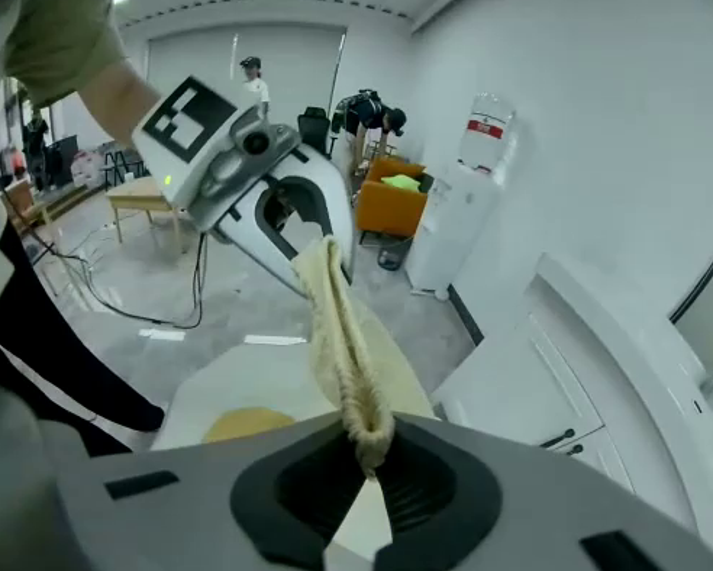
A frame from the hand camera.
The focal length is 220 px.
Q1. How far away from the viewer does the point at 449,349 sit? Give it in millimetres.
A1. Its depth is about 1139 millimetres.

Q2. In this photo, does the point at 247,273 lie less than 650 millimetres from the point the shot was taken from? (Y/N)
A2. N

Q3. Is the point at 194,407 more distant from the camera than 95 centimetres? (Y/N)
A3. N

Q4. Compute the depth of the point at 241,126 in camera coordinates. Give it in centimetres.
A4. The camera is 12 centimetres from the point at 241,126.

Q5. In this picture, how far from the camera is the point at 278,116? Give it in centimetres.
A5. About 305 centimetres from the camera.

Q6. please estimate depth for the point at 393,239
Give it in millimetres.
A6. Somewhere near 1917 millimetres.

